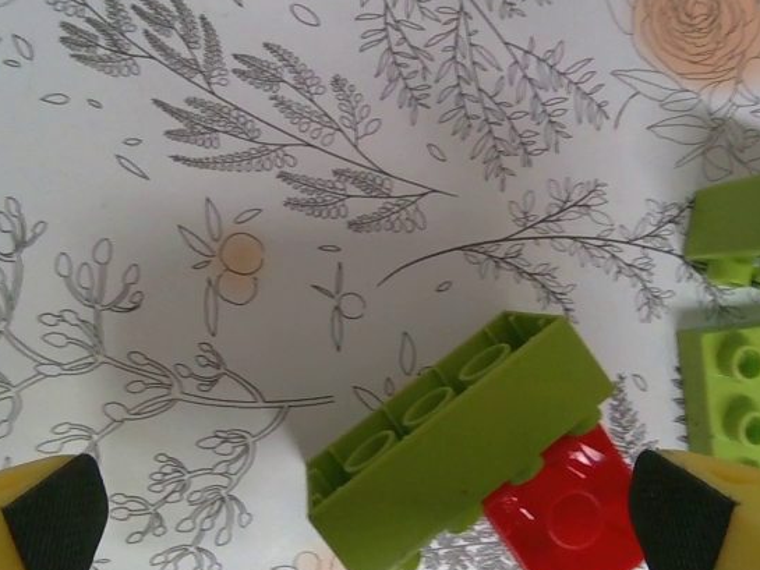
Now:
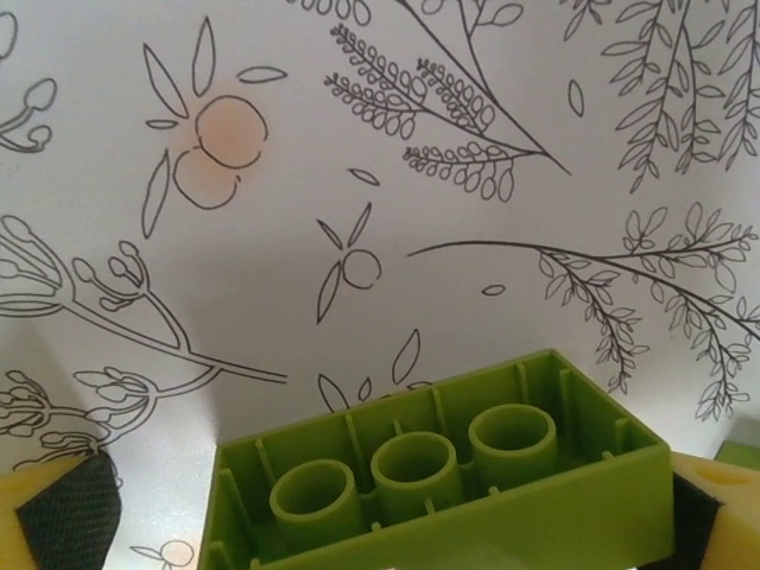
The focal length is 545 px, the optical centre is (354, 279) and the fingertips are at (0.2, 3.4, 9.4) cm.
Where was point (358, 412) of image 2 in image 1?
[389, 402]
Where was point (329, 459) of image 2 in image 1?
[377, 433]
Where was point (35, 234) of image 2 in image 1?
[149, 358]
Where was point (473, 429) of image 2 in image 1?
[462, 373]
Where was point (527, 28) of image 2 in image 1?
[387, 128]
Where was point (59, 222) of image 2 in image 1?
[160, 345]
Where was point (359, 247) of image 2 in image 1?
[344, 292]
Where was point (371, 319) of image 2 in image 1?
[372, 336]
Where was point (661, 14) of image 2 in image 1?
[463, 88]
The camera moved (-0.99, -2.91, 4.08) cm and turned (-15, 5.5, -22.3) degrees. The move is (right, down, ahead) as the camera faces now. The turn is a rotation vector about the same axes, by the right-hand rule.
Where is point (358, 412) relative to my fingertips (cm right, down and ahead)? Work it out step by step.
Same point in image 1: (389, 402)
Lens distortion: small
With the camera's turn undone = (389, 402) rotated by (15, -5.5, 22.3) degrees = (316, 255)
Disparity in y = 255 - 412 = -157 px
Pixels from centre = 255 - 279 = -24 px
Depth = (focal length * move down - pixels from centre * move ahead) / disparity = (545 * (-2.91) - (-24) * 4.08) / (-157) = (-1585.95 - (-97.92)) / (-157) = -1488.03 / (-157) = 9.5 cm
Right of the camera = (x - centre x) * depth / focal length = (358 - 354) * 9.5 / 545 = 0.1 cm
Down from the camera = (y - centre y) * depth / focal length = (412 - 279) * 9.5 / 545 = 2.3 cm
Offset = (right, down, depth) - fingertips = (0.1, 2.3, 9.5) - (0.2, 3.4, 9.4) = (-0.1, -1.1, 0.1) cm
Would closing now pinch that exact spot? maybe
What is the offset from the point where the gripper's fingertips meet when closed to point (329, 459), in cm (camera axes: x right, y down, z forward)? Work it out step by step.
Same point in image 1: (377, 433)
Lens distortion: small
With the camera's turn undone = (377, 433) rotated by (15, -5.5, 22.3) degrees = (295, 277)
Disparity in y = 277 - 459 = -182 px
Pixels from centre = 277 - 279 = -2 px
Depth = (focal length * move down - pixels from centre * move ahead) / disparity = (545 * (-2.91) - (-2) * 4.08) / (-182) = (-1585.95 - (-8.16)) / (-182) = -1577.79 / (-182) = 8.7 cm
Right of the camera = (x - centre x) * depth / focal length = (329 - 354) * 8.7 / 545 = -0.4 cm
Down from the camera = (y - centre y) * depth / focal length = (459 - 279) * 8.7 / 545 = 2.9 cm
Offset = (right, down, depth) - fingertips = (-0.4, 2.9, 8.7) - (0.2, 3.4, 9.4) = (-0.6, -0.5, -0.7) cm
Would closing now pinch that exact spot? yes
